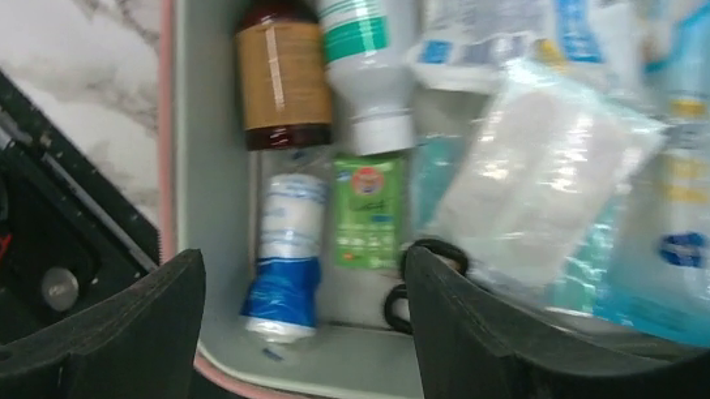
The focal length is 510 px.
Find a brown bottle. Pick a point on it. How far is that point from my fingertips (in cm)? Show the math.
Where the fingertips would meet: pixel (303, 261), depth ≈ 14.9 cm
Brown bottle: pixel (287, 99), depth ≈ 24.3 cm
Forward = object depth - fingertip depth = 24.3 - 14.9 = 9.4 cm
Right of the fingertips ≈ -1.1 cm
Down from the fingertips ≈ -6.4 cm
Distance = √(forward² + right² + down²) = √(9.4² + (-1.1)² + (-6.4)²) = 11.4 cm
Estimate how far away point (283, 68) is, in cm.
24.3
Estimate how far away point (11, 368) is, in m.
0.07
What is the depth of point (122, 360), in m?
0.09
